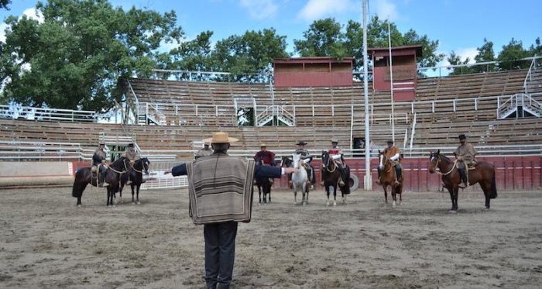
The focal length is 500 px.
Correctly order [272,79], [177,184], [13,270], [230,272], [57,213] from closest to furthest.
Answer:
[230,272] < [13,270] < [57,213] < [177,184] < [272,79]

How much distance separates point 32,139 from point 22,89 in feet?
27.4

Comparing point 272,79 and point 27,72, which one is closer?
point 27,72

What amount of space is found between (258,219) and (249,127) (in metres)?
21.1

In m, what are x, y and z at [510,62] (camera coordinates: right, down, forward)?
(19.32, -6.62, 40.31)

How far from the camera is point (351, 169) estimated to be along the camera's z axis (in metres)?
25.8

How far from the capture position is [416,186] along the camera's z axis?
2445cm

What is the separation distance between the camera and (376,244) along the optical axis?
8.87m

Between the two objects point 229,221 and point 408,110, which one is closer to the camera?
point 229,221

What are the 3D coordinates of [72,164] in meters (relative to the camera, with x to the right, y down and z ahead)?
(-10.89, 1.10, 27.42)

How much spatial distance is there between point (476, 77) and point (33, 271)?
37098mm

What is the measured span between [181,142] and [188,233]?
71.2ft

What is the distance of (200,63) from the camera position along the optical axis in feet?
152

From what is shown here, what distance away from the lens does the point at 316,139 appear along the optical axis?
3247 cm

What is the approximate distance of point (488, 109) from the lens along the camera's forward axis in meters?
33.5

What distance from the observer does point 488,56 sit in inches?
1916

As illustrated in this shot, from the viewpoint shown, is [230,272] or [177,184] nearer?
[230,272]

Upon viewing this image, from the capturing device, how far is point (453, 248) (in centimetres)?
838

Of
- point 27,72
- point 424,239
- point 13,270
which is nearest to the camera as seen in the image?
point 13,270

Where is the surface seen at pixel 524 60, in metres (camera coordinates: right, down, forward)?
(19.71, -6.56, 38.88)

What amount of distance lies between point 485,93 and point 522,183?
13867 millimetres

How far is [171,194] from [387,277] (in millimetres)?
17640

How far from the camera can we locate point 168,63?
43.6 m
